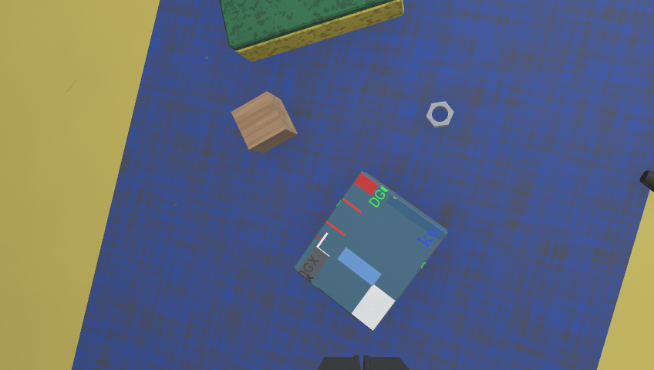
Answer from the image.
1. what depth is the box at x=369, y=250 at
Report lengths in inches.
Around 9.4 inches.
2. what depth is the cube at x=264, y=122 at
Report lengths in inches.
Around 10.0 inches.
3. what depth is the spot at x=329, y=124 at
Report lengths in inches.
Around 10.7 inches.
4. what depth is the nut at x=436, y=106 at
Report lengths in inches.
Around 9.9 inches.
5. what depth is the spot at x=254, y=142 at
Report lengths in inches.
Around 10.1 inches.
